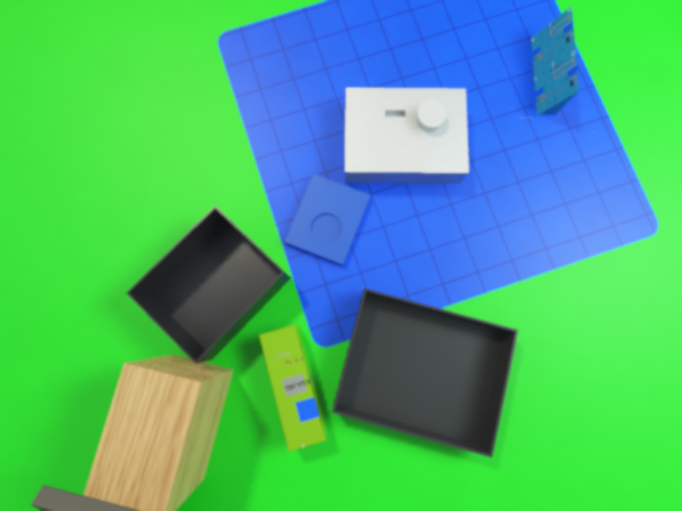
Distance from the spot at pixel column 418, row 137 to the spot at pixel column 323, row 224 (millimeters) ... 135
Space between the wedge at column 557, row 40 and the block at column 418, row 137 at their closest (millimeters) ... 90
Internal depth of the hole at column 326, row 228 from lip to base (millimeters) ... 3
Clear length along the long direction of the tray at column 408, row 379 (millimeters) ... 150
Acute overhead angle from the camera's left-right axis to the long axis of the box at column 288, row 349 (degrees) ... 74
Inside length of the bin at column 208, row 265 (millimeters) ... 114
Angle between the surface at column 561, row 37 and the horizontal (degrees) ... 69
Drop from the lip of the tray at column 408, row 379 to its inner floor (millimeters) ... 33
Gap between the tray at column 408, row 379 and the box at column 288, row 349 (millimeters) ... 13
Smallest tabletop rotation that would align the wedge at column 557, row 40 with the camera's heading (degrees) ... 1
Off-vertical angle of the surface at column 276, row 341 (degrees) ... 90
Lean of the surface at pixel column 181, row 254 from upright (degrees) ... 0
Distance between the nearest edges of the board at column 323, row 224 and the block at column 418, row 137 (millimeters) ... 5
